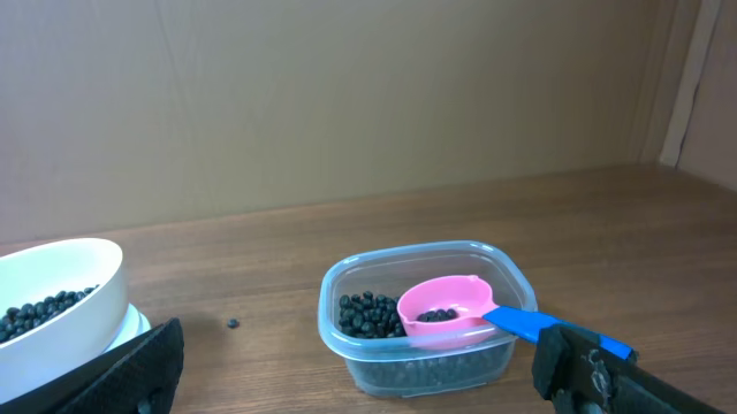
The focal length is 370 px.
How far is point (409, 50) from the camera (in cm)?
54.3
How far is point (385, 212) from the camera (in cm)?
57.8
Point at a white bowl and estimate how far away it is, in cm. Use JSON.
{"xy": [70, 265], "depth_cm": 37.0}
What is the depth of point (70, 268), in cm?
37.1
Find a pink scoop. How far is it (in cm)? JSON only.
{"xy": [449, 292], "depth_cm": 32.0}
